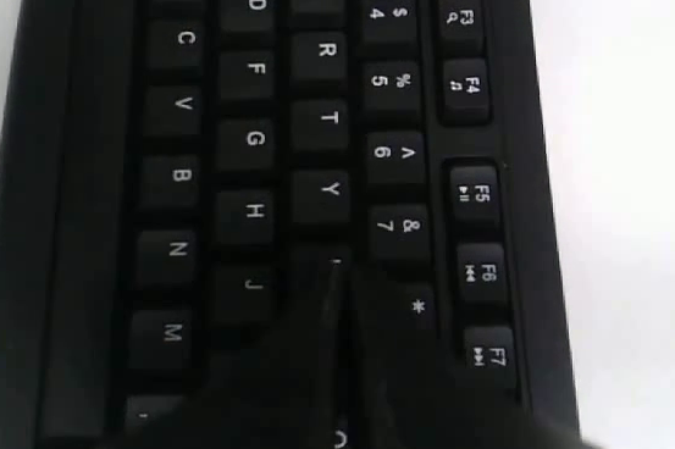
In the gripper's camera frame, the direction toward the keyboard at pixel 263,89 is up.
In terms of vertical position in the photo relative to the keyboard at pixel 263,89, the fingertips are further down.
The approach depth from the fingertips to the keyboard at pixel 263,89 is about 5 centimetres.
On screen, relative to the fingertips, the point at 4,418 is lower.
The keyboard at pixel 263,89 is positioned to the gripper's left.
